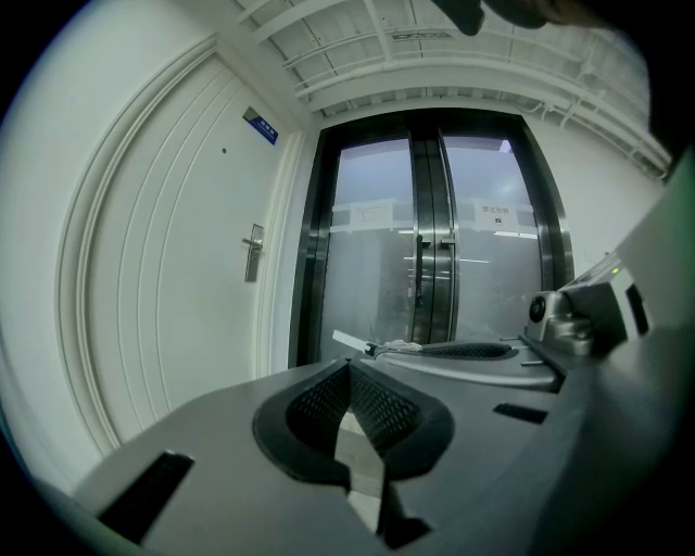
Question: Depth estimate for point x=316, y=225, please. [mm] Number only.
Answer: 1241

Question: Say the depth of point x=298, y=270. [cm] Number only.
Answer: 115.3

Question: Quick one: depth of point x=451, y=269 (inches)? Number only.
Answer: 34.8

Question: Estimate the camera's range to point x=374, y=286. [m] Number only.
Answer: 1.072

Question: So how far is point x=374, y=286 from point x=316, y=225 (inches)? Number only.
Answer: 25.7

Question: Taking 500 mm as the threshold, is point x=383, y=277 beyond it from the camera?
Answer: Yes

